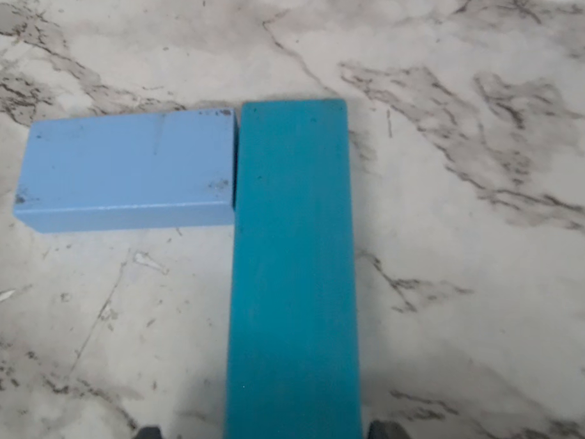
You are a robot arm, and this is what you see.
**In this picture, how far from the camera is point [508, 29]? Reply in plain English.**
Point [508, 29] has a depth from the camera of 141 millimeters.

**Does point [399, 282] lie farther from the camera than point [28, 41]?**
nope

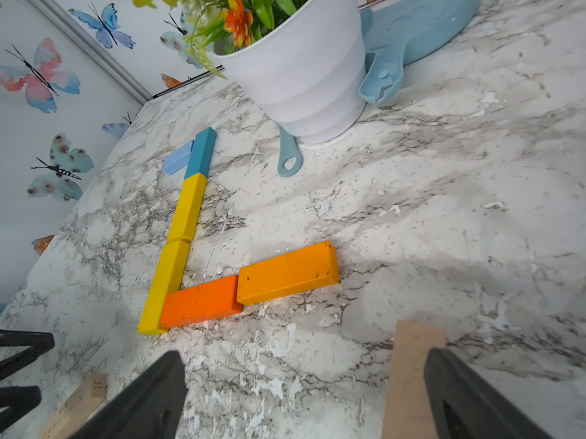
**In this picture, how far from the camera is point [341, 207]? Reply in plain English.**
Point [341, 207] has a depth from the camera of 229 millimeters.

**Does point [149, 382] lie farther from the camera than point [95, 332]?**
nope

